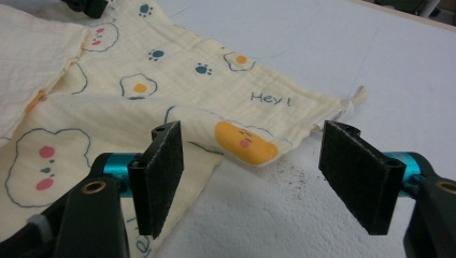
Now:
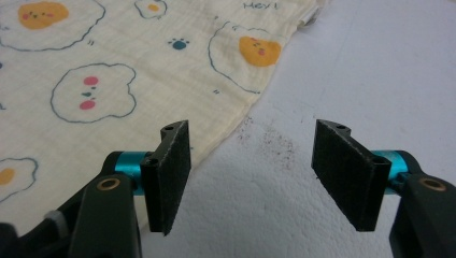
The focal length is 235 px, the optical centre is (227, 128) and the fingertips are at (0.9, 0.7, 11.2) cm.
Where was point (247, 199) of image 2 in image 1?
[259, 226]
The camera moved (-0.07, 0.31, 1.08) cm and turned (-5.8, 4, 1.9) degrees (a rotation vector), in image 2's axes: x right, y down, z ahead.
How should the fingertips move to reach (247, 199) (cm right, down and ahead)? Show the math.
In image 1: (259, 226)
Lens distortion: small
Without the rotation = (259, 226) rotated by (5.8, -4, -1.9) degrees = (244, 198)
Parallax in x = 244 − 247 = -3 px, too small to triangulate
Depth ≈ 12.1 cm
Right of the camera = (x − centre x) × depth / focal length = (247 − 227) × 12.1 / 235 = 1.0 cm
Down from the camera = (y − centre y) × depth / focal length = (199 − 128) × 12.1 / 235 = 3.7 cm
Offset = (right, down, depth) − fingertips = (1.0, 3.7, 12.1) − (0.9, 0.7, 11.2) = (0.1, 3.0, 0.9) cm
Between the fingers? no
